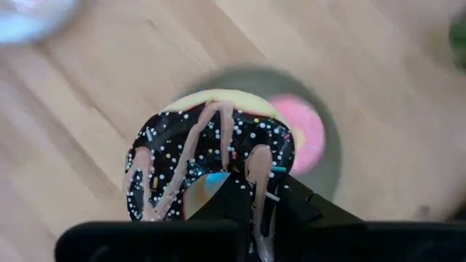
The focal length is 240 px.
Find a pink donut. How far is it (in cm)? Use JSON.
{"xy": [298, 112], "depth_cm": 27.1}
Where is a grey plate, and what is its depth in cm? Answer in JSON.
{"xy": [263, 82], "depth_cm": 28.1}
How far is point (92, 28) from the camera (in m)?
0.289
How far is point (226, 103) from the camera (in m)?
0.095
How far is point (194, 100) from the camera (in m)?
0.100
